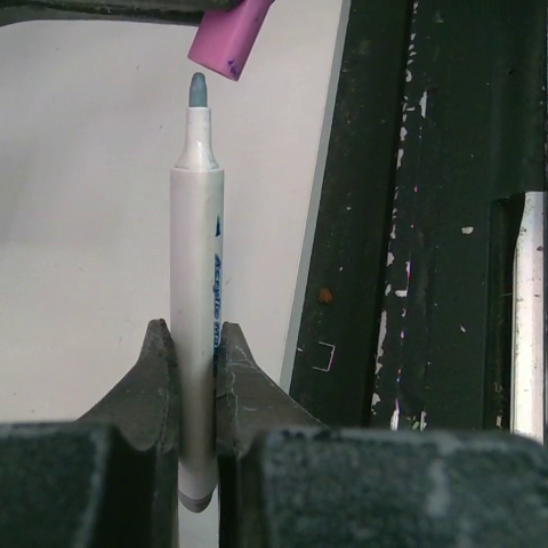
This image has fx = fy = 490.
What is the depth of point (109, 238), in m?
0.29
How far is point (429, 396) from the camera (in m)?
0.19
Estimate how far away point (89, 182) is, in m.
0.32
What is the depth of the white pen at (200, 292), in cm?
11.5
